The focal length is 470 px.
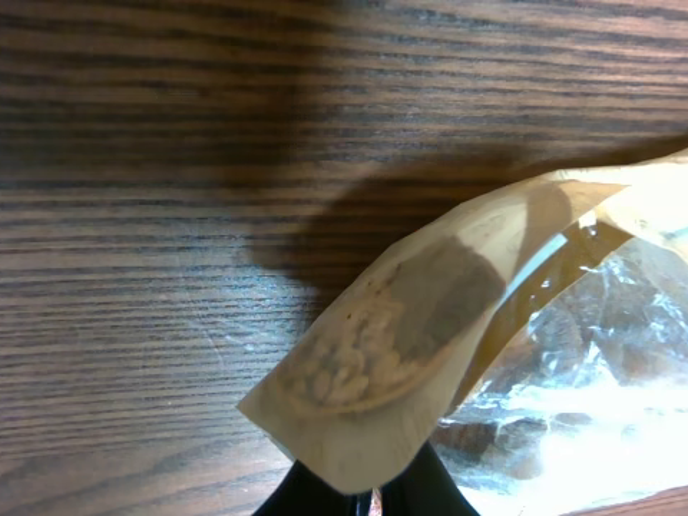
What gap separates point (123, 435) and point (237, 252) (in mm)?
64

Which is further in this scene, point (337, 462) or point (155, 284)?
point (155, 284)

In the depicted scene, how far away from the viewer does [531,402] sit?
0.378ft

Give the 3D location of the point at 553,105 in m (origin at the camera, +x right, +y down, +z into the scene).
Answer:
(0.038, -0.027, 0.081)

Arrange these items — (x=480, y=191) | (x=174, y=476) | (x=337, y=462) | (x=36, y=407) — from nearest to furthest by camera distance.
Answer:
(x=337, y=462)
(x=480, y=191)
(x=36, y=407)
(x=174, y=476)

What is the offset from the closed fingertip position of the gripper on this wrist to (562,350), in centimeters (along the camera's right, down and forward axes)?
(4.8, -1.2, 1.3)

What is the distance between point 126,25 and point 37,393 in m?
0.085

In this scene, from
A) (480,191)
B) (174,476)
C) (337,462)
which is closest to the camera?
(337,462)

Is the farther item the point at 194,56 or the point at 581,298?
the point at 581,298

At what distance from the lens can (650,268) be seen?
0.330 ft

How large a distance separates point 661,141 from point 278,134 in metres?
0.074

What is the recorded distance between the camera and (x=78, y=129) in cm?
7.6

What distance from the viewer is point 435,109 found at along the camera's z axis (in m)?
0.080

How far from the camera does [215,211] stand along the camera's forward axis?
0.087 m

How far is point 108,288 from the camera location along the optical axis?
9.4 cm

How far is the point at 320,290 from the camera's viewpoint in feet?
0.329

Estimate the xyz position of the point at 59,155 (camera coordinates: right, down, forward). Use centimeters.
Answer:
(-4.6, -1.7, 7.8)

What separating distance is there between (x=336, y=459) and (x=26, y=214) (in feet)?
0.220

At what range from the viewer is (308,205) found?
8.8 centimetres

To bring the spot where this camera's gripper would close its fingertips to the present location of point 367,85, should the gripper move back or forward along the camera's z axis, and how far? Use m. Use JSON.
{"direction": "back", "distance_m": 0.019}

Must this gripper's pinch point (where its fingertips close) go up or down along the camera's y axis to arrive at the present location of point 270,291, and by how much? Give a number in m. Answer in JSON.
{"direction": "up", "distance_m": 0.027}

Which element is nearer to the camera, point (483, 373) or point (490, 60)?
point (490, 60)

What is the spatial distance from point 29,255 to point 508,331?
3.81 inches

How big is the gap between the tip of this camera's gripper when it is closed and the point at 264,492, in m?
0.070

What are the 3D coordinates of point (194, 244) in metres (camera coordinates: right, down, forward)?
(-0.028, -0.003, 0.090)

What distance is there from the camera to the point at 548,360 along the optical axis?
109 mm

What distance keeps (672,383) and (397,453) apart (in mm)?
95
